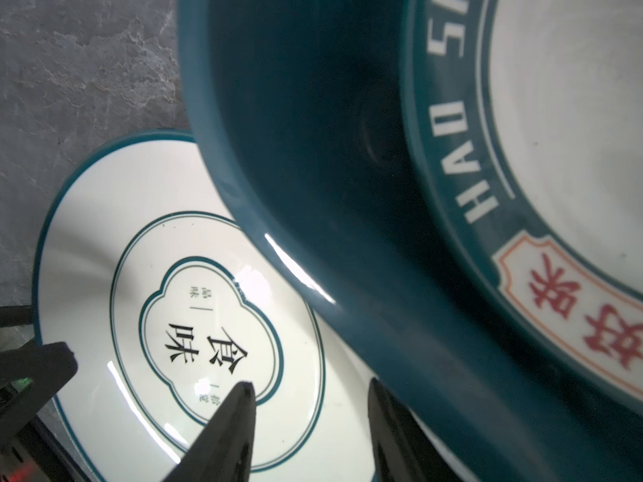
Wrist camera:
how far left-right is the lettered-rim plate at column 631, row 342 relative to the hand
About 8.6cm to the right.
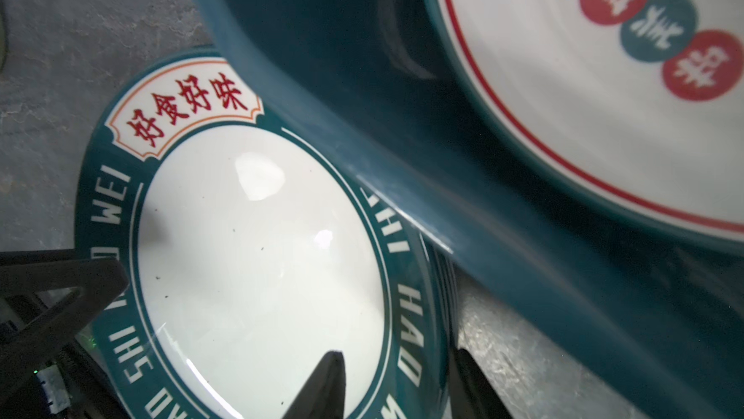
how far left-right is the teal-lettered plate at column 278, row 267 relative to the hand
About 5.3cm to the left.
